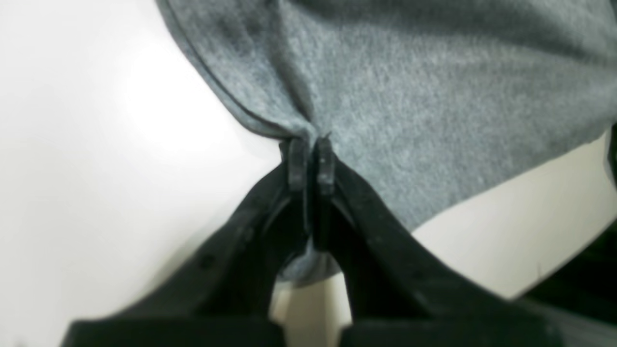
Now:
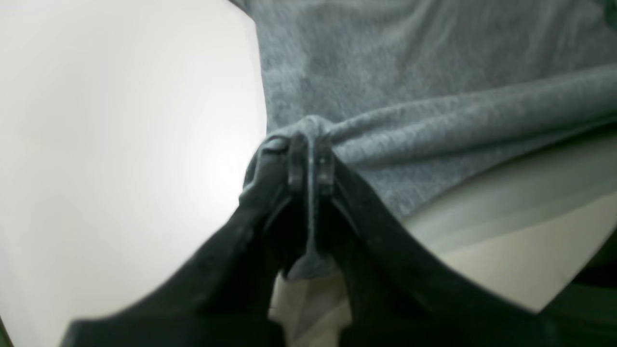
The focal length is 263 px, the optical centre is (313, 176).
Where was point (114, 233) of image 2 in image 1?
out of view
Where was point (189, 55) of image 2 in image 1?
out of view
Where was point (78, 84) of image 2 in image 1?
out of view
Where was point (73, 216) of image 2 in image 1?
out of view
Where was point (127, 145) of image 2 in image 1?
out of view
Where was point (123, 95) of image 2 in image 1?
out of view
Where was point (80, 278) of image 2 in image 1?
out of view
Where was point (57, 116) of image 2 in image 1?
out of view
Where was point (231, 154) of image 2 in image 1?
out of view
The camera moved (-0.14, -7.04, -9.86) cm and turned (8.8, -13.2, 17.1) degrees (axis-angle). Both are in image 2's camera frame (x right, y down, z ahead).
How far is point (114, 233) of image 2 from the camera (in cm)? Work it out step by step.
In image 1: out of view, so can't triangulate
Depth: about 19.2 cm
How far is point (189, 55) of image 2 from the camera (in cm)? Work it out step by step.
In image 1: out of view, so can't triangulate
Depth: about 22.7 cm
